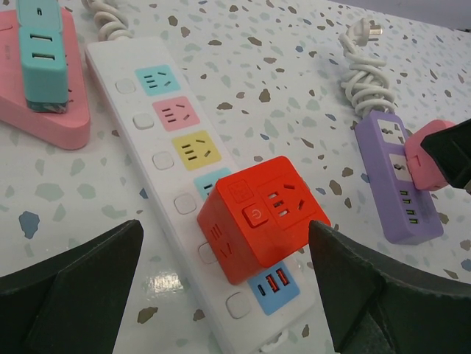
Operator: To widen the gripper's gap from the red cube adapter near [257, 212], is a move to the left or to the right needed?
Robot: Left
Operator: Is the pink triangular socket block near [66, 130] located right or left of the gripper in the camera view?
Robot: Left
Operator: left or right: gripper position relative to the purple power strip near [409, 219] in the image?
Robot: Left
